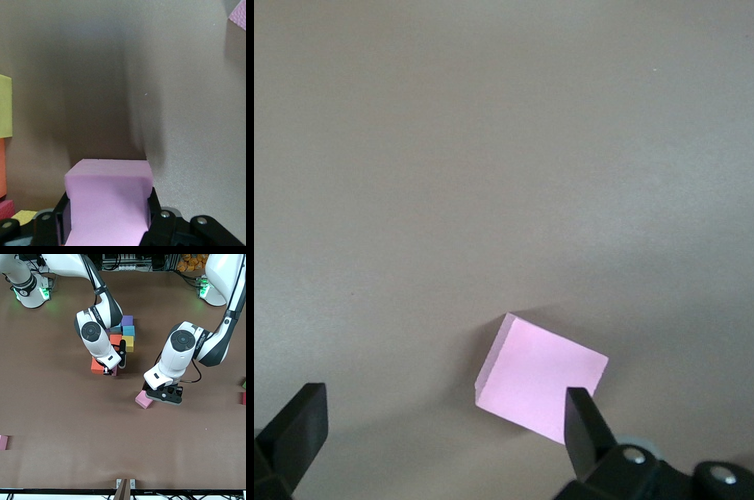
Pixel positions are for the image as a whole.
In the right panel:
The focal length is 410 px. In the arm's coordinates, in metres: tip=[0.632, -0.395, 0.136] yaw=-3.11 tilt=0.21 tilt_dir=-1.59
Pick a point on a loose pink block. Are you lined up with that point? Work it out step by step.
Loose pink block: at (536, 378)
Going straight down, the gripper lands at: (456, 360)
Error right in the image ≈ 0.051 m
Error up in the image ≈ -0.005 m
Image right, in the arm's axes = (cos(yaw), sin(yaw)) = (cos(-3.11), sin(-3.11)) = (-1.000, -0.032)
Image up, in the arm's axes = (-sin(yaw), cos(yaw)) = (0.032, -1.000)
Move = error right × image right + error up × image up = 0.051 × (-1.000, -0.032) + (-0.005) × (0.032, -1.000) = (-0.051, 0.003) m
New position = tip + move = (0.632, -0.395) + (-0.051, 0.003) = (0.581, -0.392) m
Distance to move = √((-0.051)² + 0.003²) = 0.051 m
Lined up (within 0.02 m)? 0.051 ≥ 0.02, so no
